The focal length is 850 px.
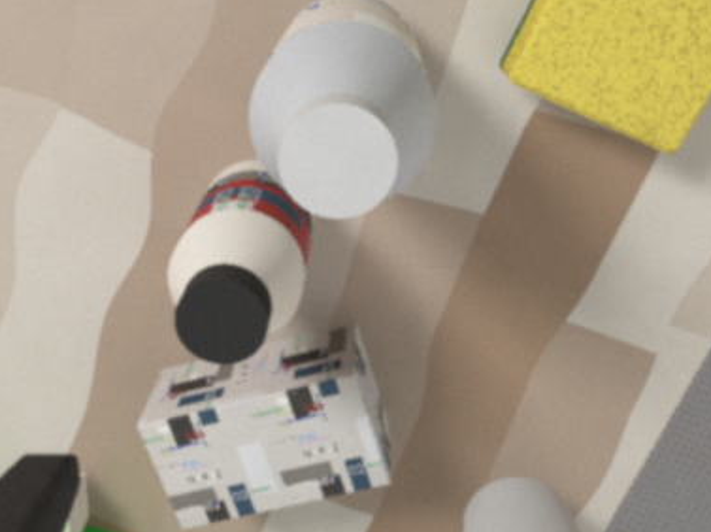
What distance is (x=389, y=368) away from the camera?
392 mm

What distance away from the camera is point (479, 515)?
1.312 ft

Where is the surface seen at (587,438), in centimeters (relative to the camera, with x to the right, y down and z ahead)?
(10.8, 8.0, 40.5)

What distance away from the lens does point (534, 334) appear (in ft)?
1.26

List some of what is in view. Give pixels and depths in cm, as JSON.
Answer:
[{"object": "box", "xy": [268, 429], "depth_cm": 35.1}, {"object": "bottle", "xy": [340, 110], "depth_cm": 20.6}]

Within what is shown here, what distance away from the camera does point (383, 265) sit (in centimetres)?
37.2

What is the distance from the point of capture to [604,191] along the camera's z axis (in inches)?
14.05

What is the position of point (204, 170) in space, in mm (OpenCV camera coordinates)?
(-64, -40, 355)

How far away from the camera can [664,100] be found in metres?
0.31

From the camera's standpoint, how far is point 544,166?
0.35m

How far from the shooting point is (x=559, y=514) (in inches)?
15.42
